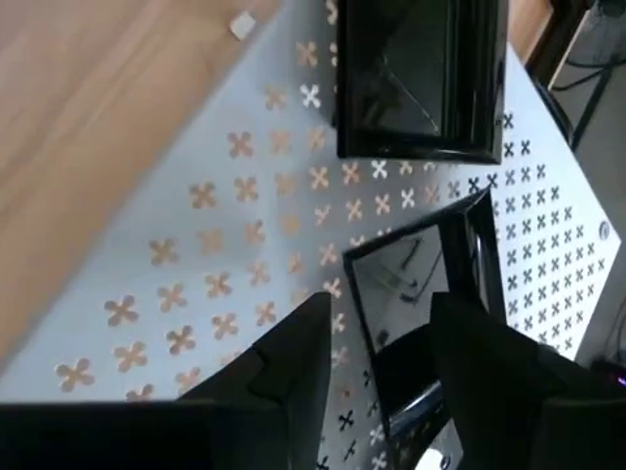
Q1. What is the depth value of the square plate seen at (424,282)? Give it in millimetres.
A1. 142 millimetres

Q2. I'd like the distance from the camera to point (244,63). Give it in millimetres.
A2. 105 millimetres

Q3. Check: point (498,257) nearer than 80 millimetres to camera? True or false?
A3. False

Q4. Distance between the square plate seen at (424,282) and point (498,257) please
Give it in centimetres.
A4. 3.9 centimetres

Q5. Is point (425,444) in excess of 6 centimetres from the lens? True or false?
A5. True

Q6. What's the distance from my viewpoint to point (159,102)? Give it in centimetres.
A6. 22.5 centimetres

